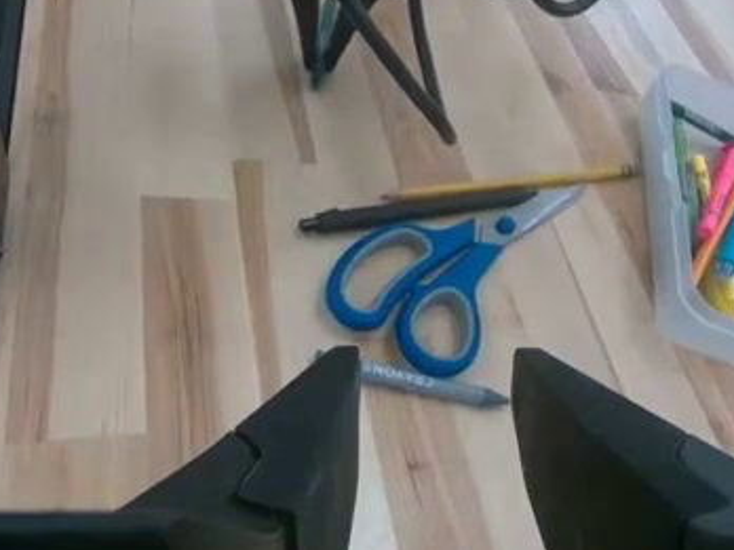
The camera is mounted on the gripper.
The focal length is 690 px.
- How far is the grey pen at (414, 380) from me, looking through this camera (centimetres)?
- approximately 29 cm
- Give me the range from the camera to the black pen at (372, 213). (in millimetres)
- approximately 336 mm
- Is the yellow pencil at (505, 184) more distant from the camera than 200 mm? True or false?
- true
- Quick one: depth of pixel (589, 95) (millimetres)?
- approximately 473 mm
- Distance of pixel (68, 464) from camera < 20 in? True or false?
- true
